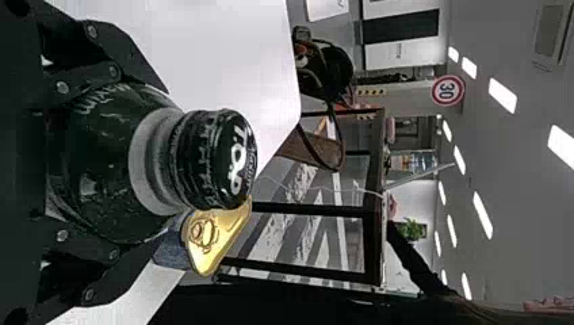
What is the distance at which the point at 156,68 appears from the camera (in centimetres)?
24.1

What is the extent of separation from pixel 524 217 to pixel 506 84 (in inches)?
73.80

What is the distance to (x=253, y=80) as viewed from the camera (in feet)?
1.378

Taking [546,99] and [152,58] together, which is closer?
[152,58]

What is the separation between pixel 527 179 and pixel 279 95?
4422 millimetres

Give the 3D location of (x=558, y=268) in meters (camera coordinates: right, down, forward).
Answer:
(2.899, 1.167, 3.168)

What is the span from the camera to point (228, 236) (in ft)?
0.849

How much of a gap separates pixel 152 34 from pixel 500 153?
5.344 meters

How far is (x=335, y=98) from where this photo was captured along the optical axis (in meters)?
1.763

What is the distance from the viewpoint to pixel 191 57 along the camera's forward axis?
0.936ft

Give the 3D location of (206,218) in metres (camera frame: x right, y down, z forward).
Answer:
(-0.065, 0.044, 0.227)

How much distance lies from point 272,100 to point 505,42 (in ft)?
16.848

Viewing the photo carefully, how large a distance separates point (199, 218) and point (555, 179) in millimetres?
4134

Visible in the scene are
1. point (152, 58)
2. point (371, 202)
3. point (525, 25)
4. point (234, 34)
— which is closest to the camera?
point (152, 58)

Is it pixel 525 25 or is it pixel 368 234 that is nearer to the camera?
pixel 368 234

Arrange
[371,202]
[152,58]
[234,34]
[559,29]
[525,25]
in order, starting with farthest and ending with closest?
[525,25] > [559,29] > [371,202] > [234,34] > [152,58]

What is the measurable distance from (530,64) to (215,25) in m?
4.584

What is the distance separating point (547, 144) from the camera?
10.705 ft

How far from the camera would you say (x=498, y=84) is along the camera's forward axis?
14.565 ft

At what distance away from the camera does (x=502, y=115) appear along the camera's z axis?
4.314m

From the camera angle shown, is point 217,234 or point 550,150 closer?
point 217,234

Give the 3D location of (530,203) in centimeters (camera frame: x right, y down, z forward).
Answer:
(300.7, 53.5, 366.2)

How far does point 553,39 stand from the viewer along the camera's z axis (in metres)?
3.123
